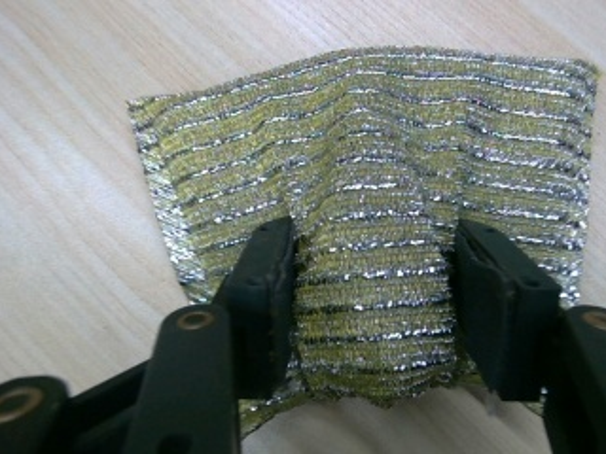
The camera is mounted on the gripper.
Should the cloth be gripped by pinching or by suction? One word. Pinching
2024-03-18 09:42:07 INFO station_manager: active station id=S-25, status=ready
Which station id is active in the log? Station S-25
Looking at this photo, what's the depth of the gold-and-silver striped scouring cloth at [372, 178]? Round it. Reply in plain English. Somewhere near 9cm.
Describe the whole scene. A black two-fingered gripper is closed around a piece of striped, glittery fabric, bunching up its middle. The fabric lies on a pale surface with a wood-grain look.
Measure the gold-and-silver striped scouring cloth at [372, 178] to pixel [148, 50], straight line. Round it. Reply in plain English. I'd say 9cm.
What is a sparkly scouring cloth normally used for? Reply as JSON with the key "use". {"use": "scrubbing dishes and surfaces"}
